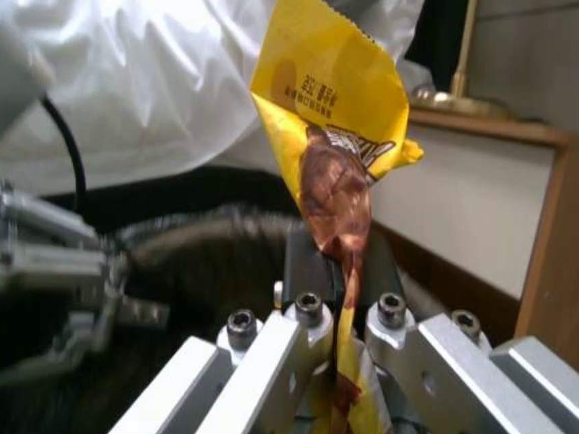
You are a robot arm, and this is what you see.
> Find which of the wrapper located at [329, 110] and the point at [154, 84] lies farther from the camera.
The point at [154, 84].
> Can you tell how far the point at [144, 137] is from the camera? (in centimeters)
Approx. 47 centimetres.
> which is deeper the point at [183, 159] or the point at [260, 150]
The point at [260, 150].
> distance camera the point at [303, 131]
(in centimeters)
Approx. 13 centimetres.
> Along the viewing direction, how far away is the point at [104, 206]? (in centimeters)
Approx. 50 centimetres.
